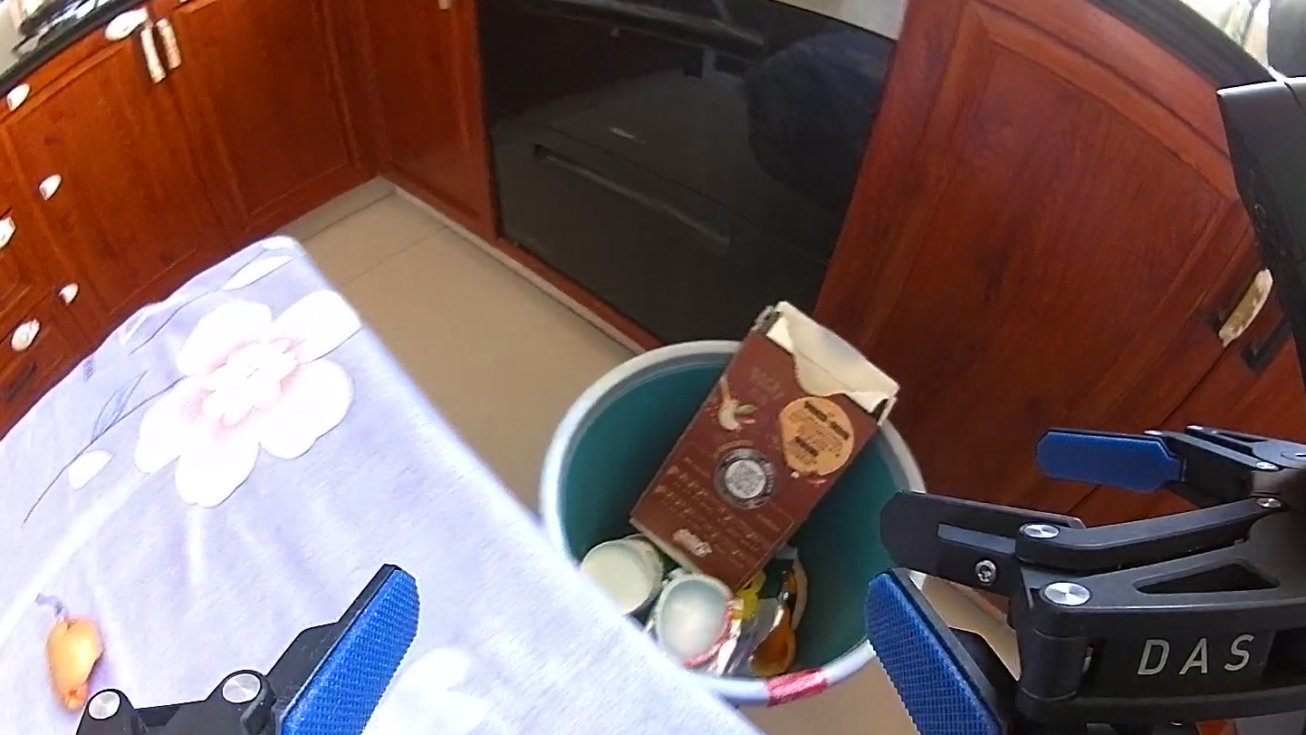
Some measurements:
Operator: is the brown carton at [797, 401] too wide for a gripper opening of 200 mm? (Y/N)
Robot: N
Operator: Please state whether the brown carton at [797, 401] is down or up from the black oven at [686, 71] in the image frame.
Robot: down
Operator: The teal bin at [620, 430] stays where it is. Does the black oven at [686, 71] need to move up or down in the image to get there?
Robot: down
